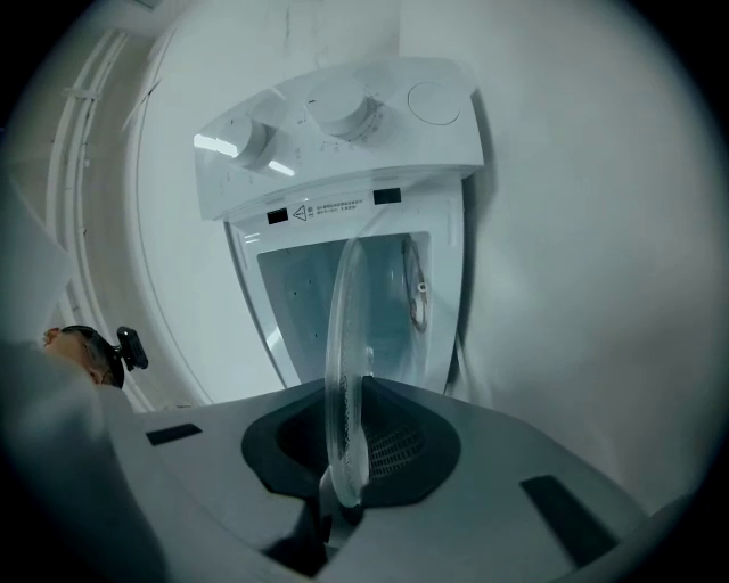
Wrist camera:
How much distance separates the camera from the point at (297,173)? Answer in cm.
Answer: 10.5 cm
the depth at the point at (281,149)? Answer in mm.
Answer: 93 mm
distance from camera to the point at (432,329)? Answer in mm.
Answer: 186 mm
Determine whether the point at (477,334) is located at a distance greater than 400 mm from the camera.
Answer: No
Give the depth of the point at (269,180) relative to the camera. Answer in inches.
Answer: 4.2 in
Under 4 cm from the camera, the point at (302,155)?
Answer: No
